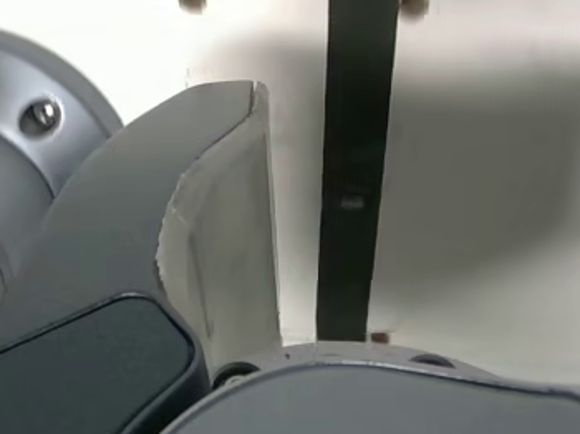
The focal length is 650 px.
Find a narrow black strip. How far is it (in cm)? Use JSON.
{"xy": [360, 148], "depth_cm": 21.1}
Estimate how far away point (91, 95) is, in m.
0.209
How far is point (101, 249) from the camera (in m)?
0.080
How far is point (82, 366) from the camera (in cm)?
6.7
